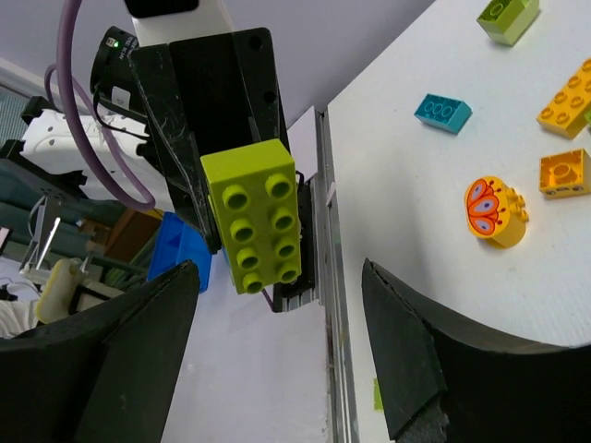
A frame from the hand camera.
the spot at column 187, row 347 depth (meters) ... 0.821
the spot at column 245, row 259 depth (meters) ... 0.144
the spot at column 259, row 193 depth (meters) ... 0.132
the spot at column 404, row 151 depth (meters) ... 0.488
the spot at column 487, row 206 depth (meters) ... 0.328
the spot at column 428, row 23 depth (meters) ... 0.549
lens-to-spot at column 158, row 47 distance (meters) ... 0.197
